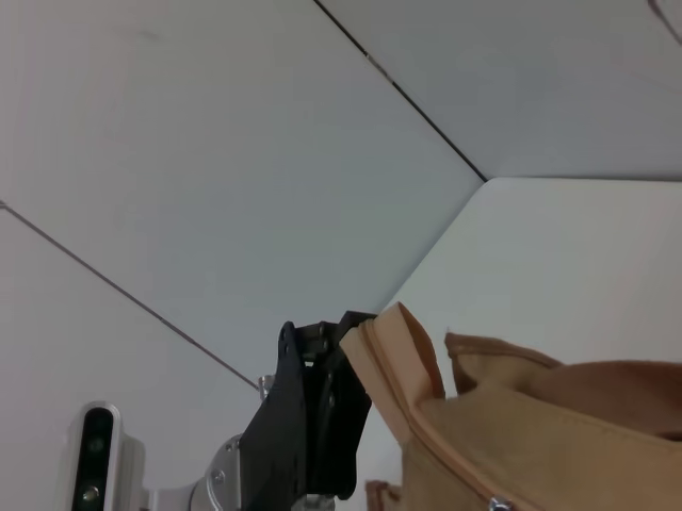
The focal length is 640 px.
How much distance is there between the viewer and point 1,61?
667 millimetres

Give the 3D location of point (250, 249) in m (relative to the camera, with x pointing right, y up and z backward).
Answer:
(-0.118, 0.009, -0.786)

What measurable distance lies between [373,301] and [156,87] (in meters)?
0.373

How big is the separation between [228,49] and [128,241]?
0.248 meters

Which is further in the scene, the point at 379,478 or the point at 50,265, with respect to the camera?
the point at 50,265

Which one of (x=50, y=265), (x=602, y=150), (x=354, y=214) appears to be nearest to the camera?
(x=602, y=150)

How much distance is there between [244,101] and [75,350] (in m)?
0.344

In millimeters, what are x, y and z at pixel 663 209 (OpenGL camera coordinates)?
(276, 42, -570)

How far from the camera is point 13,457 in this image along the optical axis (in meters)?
0.724

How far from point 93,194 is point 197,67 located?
0.184 meters

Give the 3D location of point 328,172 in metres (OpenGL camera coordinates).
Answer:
(-0.024, 0.106, -0.809)

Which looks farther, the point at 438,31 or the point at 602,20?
the point at 438,31

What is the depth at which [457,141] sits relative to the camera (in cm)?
83.6

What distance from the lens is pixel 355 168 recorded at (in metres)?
0.820

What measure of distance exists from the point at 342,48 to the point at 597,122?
332mm

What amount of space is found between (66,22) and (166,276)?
0.952 ft

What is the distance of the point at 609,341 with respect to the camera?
51.6cm

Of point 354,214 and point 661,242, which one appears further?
point 354,214

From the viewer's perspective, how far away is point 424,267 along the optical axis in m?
0.829

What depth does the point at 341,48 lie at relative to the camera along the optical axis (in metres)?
0.793

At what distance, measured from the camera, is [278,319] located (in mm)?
810

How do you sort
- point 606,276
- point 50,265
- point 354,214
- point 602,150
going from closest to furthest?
1. point 606,276
2. point 602,150
3. point 50,265
4. point 354,214

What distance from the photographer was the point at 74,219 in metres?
0.713
